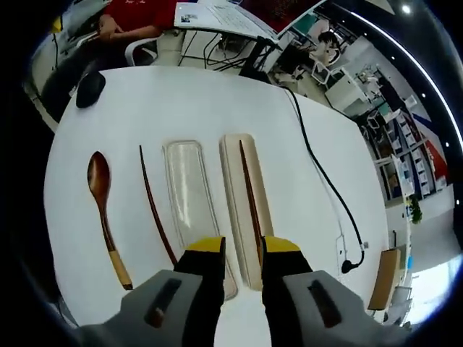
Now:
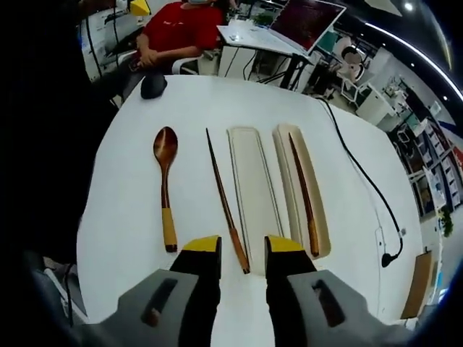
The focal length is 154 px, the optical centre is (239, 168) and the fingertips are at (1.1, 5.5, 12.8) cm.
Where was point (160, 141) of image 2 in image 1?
[92, 171]
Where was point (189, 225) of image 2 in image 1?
[137, 264]
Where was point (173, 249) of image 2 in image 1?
[130, 288]
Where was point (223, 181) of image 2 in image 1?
[158, 210]
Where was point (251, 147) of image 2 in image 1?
[191, 164]
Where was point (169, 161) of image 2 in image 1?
[104, 196]
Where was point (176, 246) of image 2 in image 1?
[131, 285]
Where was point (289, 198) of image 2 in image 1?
[233, 219]
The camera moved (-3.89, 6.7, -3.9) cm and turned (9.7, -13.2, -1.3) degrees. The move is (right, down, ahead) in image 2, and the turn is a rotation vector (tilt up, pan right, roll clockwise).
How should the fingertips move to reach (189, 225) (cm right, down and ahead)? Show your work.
Same point in image 1: (137, 264)
Lens distortion: too large to triangulate
Depth ≈ 17.4 cm
Right of the camera ≈ -6.2 cm
Down from the camera ≈ 7.0 cm
Offset = (right, down, depth) - fingertips = (-6.2, 7.0, 17.4) - (1.1, 5.5, 12.8) = (-7.3, 1.5, 4.6) cm
Between the fingers? no
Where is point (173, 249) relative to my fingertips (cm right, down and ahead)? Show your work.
Same point in image 1: (130, 288)
Lens distortion: too large to triangulate
Depth ≈ 14.9 cm
Right of the camera ≈ -7.7 cm
Down from the camera ≈ 9.4 cm
Offset = (right, down, depth) - fingertips = (-7.7, 9.4, 14.9) - (1.1, 5.5, 12.8) = (-8.8, 3.9, 2.1) cm
Between the fingers? no
